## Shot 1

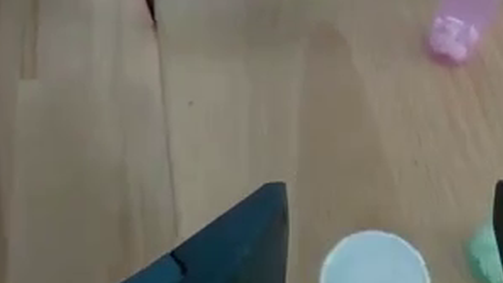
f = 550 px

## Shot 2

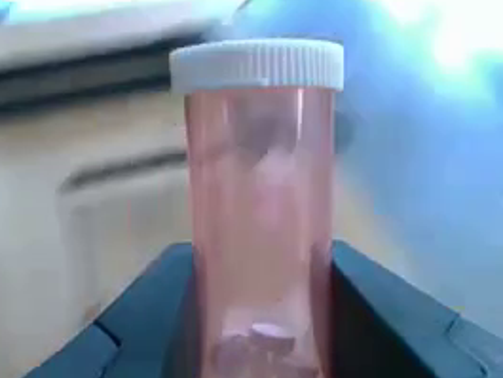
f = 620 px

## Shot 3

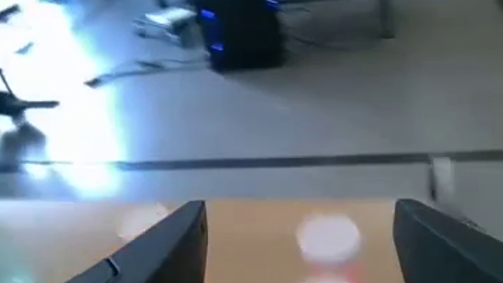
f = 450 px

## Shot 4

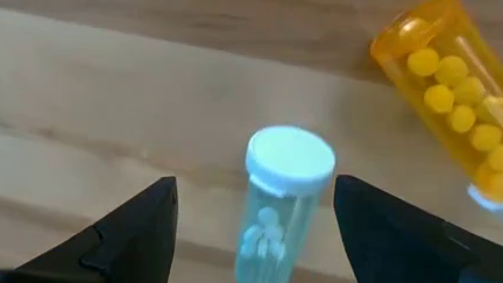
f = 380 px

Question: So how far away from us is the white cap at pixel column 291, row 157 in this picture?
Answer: 12.1cm

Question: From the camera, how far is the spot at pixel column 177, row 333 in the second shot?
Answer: 7.4cm

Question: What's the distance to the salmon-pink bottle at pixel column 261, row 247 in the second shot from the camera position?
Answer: 9.2cm

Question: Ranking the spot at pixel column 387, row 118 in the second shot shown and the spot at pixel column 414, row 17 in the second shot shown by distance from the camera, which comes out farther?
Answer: the spot at pixel column 414, row 17 in the second shot shown

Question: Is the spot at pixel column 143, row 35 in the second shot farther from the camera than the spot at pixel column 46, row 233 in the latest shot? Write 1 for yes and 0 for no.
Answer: 1

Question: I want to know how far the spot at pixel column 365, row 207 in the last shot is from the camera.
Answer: 9.0cm

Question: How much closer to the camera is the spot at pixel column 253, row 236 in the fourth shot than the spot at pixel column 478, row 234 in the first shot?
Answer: 4.5cm

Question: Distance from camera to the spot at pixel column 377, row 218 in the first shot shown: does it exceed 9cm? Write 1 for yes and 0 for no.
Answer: 1

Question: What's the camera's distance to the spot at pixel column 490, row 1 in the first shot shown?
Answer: 19.1cm

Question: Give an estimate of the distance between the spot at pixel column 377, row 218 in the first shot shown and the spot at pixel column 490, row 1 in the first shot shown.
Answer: 9.1cm

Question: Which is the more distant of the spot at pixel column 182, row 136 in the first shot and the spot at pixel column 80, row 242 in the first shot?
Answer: the spot at pixel column 80, row 242 in the first shot

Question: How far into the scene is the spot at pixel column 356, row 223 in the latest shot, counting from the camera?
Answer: 9.5cm

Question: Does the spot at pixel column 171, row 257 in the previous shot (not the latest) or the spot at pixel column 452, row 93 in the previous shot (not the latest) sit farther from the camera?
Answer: the spot at pixel column 452, row 93 in the previous shot (not the latest)

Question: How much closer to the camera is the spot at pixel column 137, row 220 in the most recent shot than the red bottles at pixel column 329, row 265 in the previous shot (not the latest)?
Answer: 11.4cm

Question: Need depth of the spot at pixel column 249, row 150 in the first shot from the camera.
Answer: 21.5cm

